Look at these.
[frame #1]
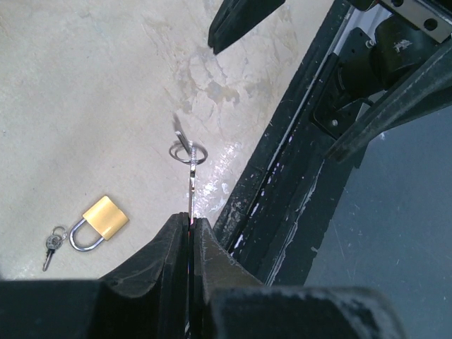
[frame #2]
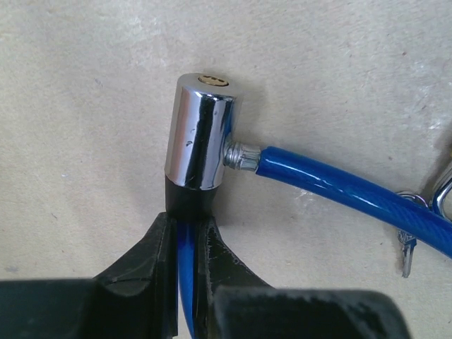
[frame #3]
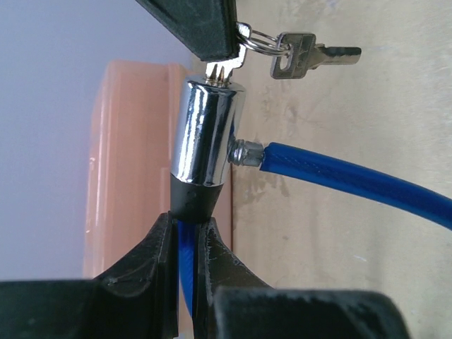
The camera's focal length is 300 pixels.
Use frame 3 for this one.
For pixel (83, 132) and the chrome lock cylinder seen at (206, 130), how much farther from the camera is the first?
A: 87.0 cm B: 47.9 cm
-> B
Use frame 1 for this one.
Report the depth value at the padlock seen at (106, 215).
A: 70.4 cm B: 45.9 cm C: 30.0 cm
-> C
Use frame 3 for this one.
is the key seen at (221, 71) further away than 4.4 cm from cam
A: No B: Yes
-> B
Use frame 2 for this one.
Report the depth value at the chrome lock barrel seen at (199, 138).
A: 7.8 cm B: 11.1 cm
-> B
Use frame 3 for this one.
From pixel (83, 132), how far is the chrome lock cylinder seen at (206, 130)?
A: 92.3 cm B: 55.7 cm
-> B
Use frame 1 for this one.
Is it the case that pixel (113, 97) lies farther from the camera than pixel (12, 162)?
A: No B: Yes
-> B
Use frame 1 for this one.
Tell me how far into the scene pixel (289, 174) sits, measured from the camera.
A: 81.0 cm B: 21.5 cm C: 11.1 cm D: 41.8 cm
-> D
